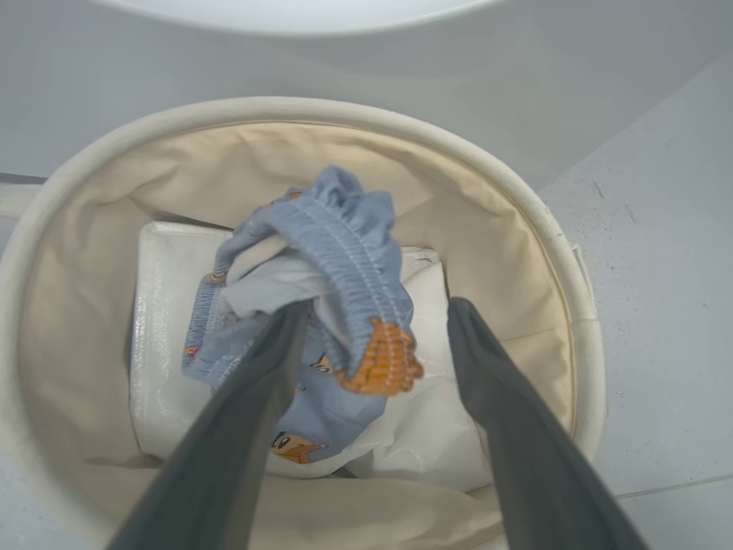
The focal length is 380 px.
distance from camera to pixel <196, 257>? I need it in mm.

284 millimetres.

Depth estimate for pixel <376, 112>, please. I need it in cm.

23.6 centimetres.

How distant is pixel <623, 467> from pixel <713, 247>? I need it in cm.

43.7 centimetres.

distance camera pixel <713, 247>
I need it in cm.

60.5 centimetres.

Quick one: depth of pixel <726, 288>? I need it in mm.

585 millimetres.

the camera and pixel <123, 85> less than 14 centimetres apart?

No.

